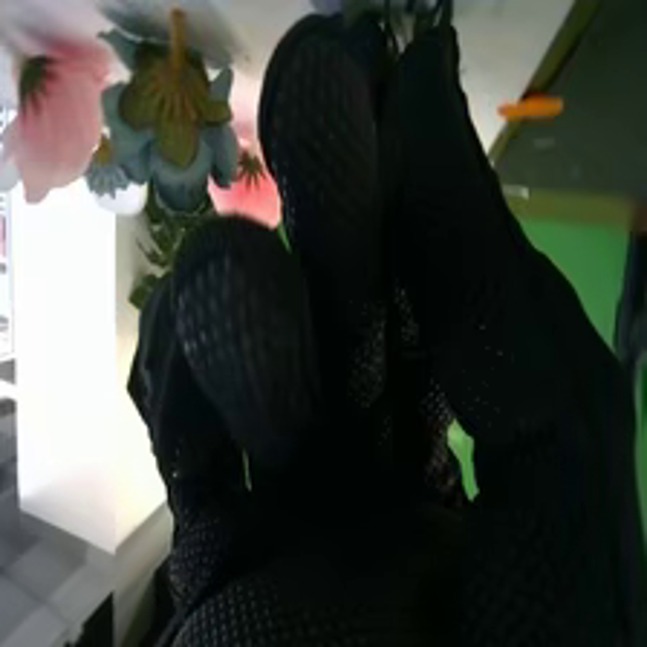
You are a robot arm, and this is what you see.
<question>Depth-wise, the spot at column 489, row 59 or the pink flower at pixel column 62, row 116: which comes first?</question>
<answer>spot at column 489, row 59</answer>
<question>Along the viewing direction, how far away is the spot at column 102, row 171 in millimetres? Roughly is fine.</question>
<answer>221</answer>
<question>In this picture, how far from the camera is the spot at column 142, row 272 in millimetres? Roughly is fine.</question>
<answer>2736</answer>
